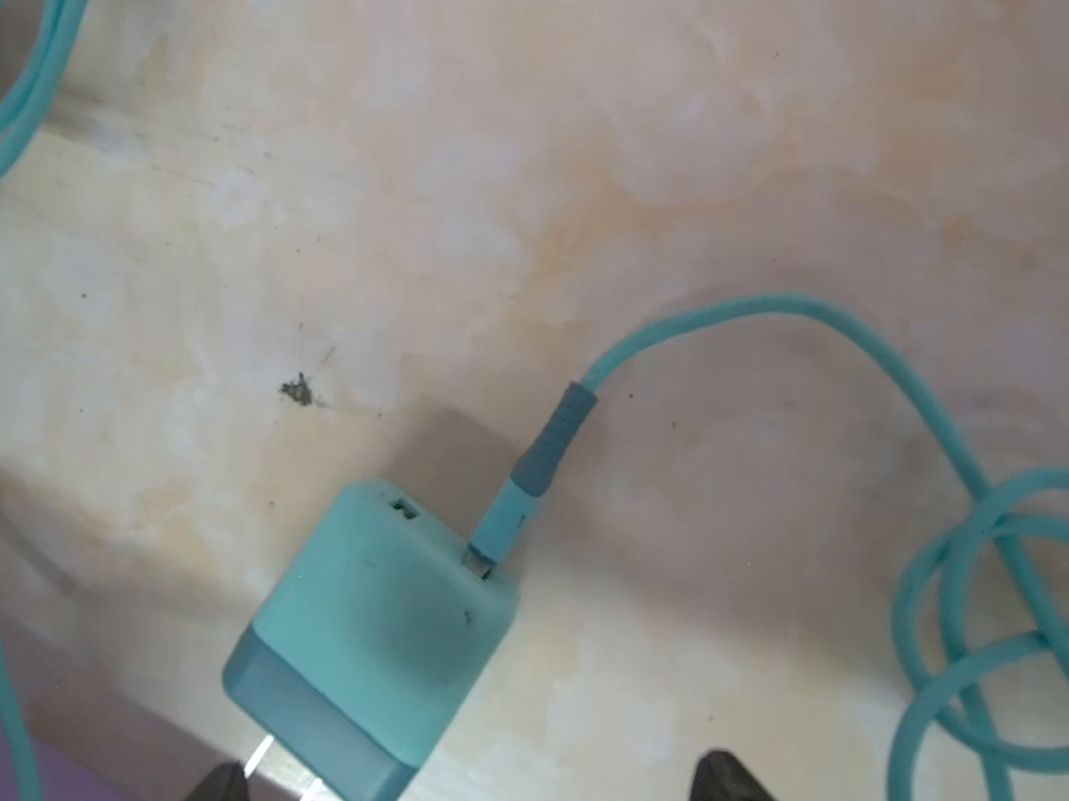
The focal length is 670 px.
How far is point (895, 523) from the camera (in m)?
0.132
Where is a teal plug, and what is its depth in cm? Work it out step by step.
Pixel: (381, 625)
Edge pixels: (279, 581), (459, 706)
Span in pixels = sqrt((459 - 279)^2 + (706 - 581)^2) = 219 px
Real span ≈ 4.0 cm
Distance from the camera = focal length * real span / span in pixels = 670 * 4.0 / 219 = 12.2 cm
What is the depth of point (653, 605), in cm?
14.0
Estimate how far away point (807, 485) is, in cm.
13.5
